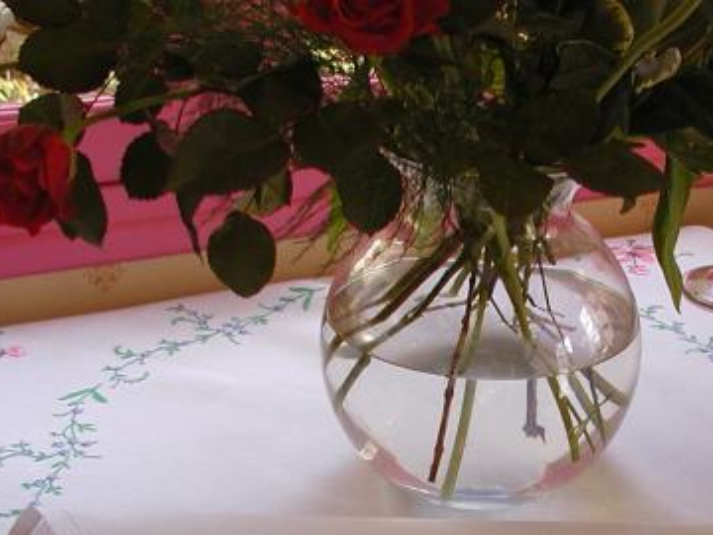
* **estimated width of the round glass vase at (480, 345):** 18.2 centimetres
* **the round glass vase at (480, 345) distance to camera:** 120.2 centimetres
